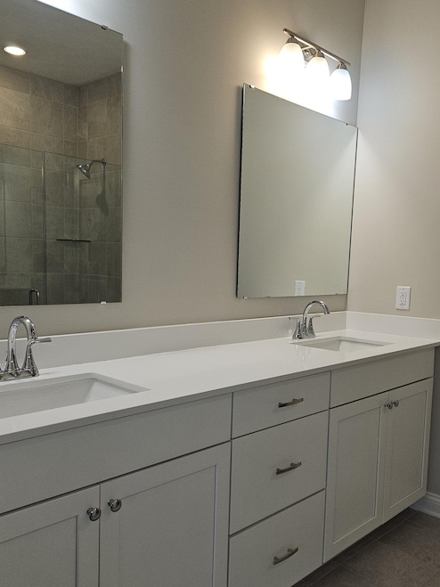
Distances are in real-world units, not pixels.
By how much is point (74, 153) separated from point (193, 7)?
0.75 m

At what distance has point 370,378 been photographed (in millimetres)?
2032

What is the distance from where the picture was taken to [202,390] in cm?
139

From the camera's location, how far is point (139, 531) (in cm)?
126

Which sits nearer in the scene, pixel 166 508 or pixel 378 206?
pixel 166 508

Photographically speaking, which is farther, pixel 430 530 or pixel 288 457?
pixel 430 530

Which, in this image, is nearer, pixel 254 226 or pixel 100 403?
pixel 100 403

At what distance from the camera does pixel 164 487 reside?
51.8 inches

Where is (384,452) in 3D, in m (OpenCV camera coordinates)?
(0.66, 0.64, 2.15)

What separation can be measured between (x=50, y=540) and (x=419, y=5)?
263 centimetres

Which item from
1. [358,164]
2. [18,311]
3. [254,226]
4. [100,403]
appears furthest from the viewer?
[358,164]

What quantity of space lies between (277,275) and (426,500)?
128cm

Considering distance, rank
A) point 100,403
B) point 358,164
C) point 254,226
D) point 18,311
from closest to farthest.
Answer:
point 100,403
point 18,311
point 254,226
point 358,164

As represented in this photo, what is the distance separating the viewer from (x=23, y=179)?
1572mm

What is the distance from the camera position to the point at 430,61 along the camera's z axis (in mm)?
2511

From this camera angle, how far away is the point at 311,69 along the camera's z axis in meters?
2.40

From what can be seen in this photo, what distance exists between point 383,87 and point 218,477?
82.0 inches

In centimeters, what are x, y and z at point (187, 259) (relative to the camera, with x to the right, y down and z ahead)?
(-12, -12, 206)

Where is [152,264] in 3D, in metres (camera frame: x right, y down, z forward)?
(-0.24, -0.10, 1.94)

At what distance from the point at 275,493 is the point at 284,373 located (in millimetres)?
368

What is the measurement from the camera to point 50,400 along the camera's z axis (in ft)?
4.90

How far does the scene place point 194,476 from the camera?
4.56 feet

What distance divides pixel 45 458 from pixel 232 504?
0.61 meters
